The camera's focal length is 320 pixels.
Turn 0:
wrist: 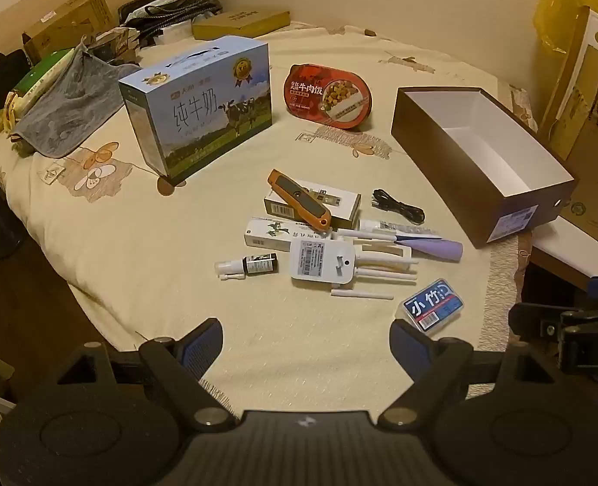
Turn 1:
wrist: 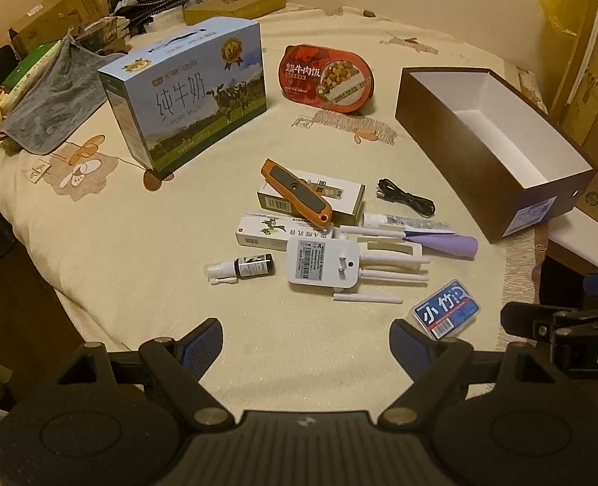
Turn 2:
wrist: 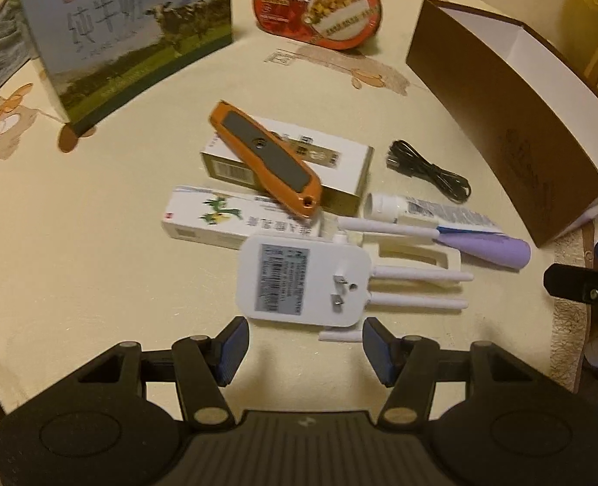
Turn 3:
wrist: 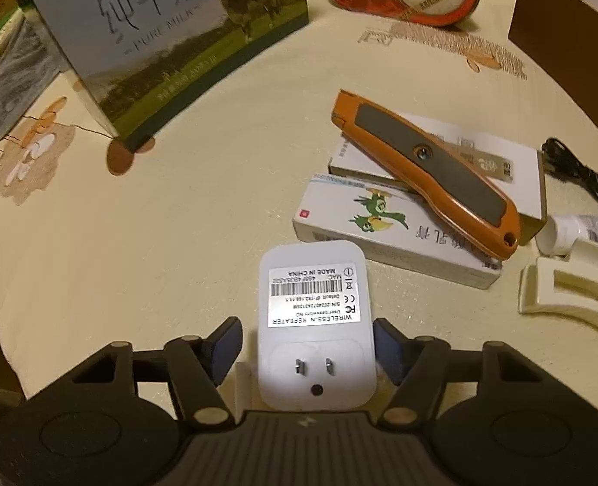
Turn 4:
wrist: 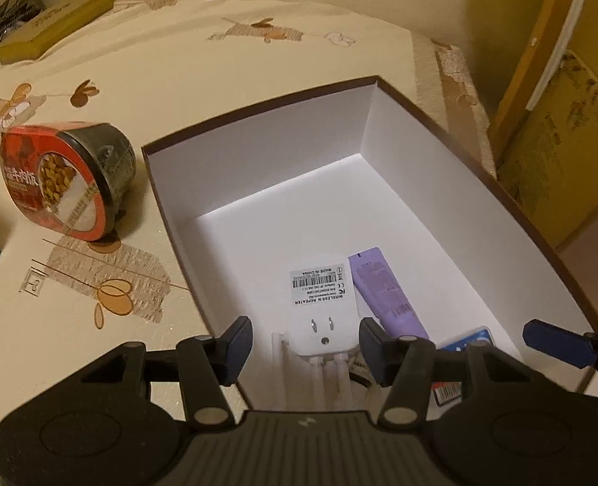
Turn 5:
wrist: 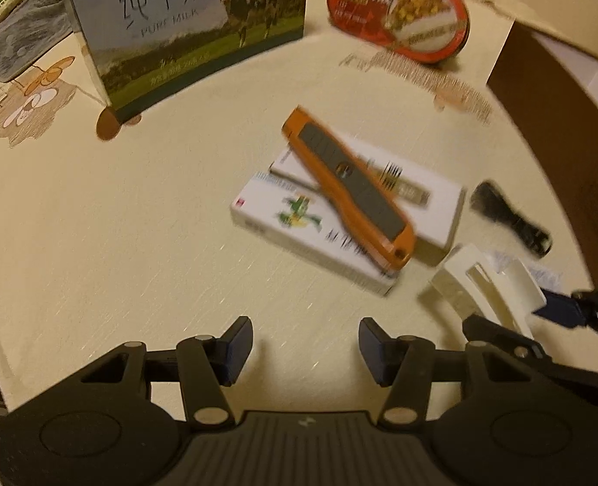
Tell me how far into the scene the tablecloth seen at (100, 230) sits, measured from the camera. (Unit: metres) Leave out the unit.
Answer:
0.245
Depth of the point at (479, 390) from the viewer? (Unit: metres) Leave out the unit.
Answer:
0.063
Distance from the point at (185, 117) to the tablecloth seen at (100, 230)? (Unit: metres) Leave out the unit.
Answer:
0.146
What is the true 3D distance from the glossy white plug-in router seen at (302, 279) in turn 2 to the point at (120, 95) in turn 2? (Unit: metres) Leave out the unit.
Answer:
0.338
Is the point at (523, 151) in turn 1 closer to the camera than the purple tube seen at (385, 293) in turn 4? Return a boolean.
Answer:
False
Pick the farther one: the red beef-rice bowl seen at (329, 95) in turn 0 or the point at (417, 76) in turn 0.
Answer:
point at (417, 76) in turn 0
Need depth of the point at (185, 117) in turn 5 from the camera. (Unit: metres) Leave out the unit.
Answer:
0.307
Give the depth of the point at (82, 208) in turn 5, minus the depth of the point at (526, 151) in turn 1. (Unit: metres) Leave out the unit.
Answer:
-0.292
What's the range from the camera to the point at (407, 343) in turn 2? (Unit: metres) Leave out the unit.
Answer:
0.103
